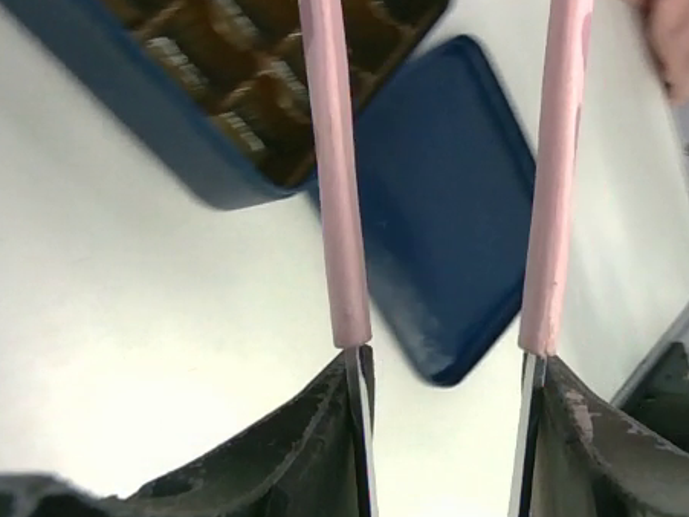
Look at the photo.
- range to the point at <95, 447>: 307 mm
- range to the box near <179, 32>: 308 mm
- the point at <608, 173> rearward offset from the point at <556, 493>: 480 mm
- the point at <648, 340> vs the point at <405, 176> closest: the point at <405, 176>
